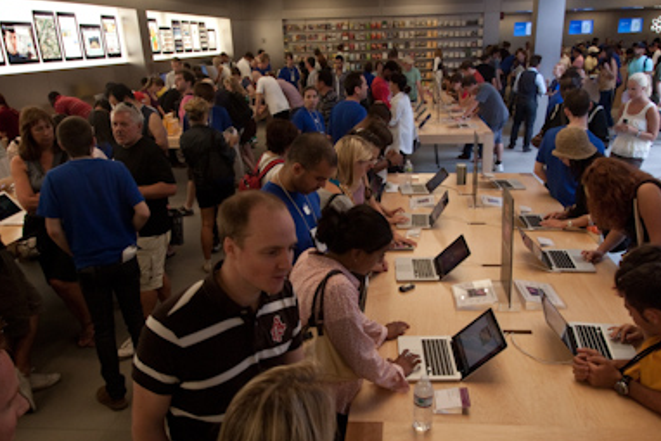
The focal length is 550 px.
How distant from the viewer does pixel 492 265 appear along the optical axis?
3184 mm

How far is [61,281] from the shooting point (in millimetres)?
4256

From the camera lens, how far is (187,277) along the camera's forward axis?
532cm

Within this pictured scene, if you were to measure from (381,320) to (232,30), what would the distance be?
1756 cm

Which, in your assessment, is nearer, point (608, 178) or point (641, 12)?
point (608, 178)

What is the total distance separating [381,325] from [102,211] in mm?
1686

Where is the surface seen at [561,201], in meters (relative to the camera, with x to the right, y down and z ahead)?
(1.83, -0.14, 4.26)

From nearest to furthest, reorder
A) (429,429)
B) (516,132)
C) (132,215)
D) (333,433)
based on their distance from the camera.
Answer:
(333,433), (429,429), (132,215), (516,132)

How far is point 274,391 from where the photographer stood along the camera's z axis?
1.00 metres

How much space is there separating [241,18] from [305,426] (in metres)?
19.7

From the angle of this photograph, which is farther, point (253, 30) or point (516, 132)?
point (253, 30)

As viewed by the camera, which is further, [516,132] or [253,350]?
[516,132]

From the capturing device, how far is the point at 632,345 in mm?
2200

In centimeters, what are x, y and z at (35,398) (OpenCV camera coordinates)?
(-186, 114, 361)

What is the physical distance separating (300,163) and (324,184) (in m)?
0.41

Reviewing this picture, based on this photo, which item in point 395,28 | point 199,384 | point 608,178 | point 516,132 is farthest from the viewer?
point 395,28

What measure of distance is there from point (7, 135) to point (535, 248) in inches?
188

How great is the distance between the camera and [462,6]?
1946 centimetres

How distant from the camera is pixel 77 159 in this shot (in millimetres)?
3069

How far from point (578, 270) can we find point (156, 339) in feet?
7.96

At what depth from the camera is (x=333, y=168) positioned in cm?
272

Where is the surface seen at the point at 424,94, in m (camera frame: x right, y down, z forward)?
(2.18, -2.81, 12.62)

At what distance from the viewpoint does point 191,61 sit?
15.3 metres
